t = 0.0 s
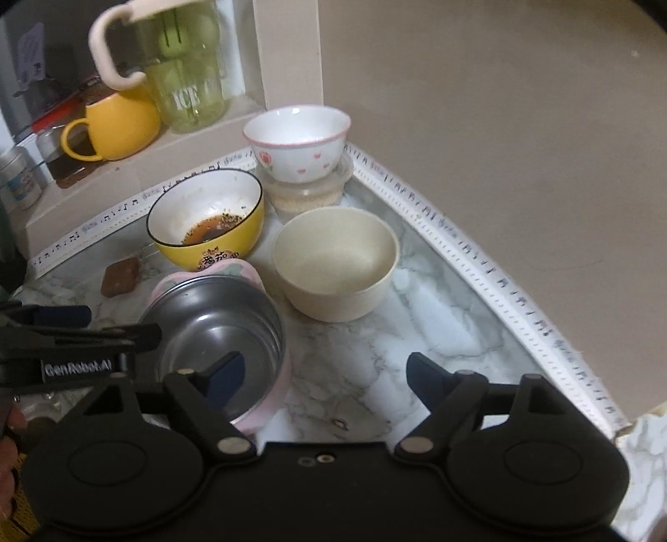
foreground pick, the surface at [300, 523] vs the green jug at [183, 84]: surface at [300, 523]
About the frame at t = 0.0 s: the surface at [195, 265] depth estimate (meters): 0.283
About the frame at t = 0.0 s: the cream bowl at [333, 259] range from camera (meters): 0.338
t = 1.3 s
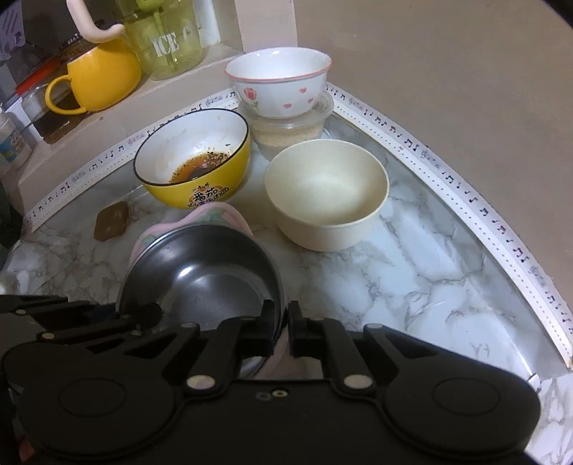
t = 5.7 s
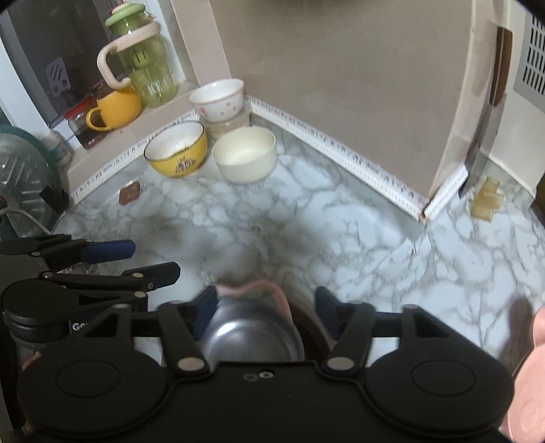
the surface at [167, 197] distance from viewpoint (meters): 0.463
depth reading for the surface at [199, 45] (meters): 0.408
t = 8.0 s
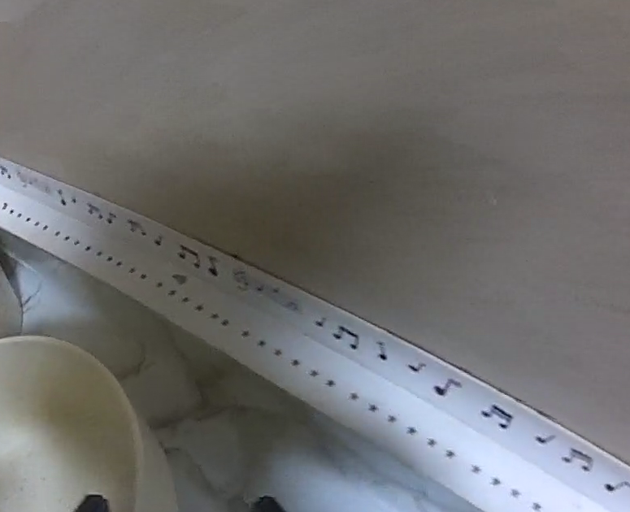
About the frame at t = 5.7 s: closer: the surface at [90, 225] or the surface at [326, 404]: surface at [326, 404]
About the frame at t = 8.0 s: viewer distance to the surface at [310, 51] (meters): 0.096
